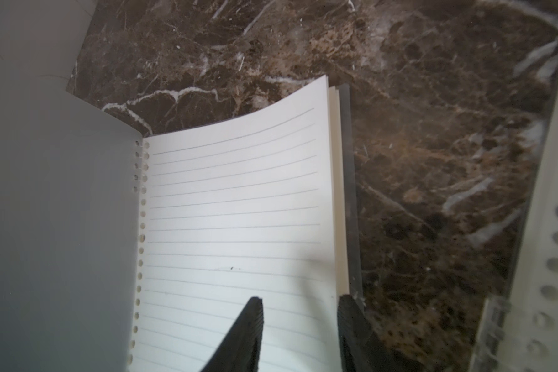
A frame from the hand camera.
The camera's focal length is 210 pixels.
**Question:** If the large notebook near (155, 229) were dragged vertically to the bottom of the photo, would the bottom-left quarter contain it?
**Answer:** yes

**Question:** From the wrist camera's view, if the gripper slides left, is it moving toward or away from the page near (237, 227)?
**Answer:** toward

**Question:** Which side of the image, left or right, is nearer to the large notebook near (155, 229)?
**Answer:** left

